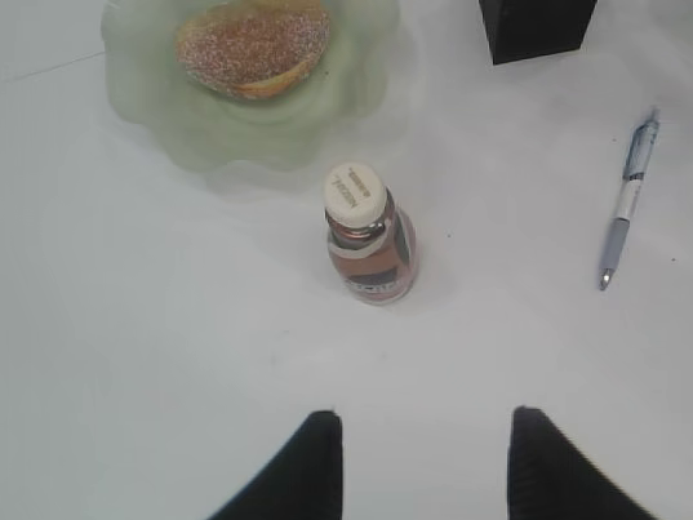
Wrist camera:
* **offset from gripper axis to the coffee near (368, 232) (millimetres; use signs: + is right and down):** (-28, 22)
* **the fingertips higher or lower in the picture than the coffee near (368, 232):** lower
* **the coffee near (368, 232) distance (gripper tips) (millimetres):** 230
